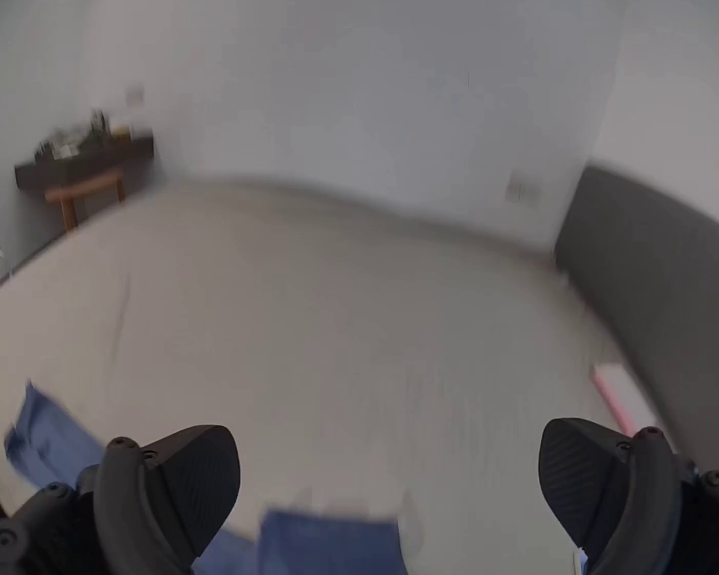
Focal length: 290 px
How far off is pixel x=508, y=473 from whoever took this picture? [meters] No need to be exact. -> 0.37 meters
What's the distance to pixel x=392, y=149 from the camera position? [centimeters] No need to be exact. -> 120 centimeters
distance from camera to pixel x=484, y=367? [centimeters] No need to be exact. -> 57 centimeters
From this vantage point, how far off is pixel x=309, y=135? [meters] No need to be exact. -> 1.22 meters
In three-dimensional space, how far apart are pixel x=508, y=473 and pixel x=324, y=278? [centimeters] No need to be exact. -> 61 centimeters
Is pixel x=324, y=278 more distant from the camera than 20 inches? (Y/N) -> Y
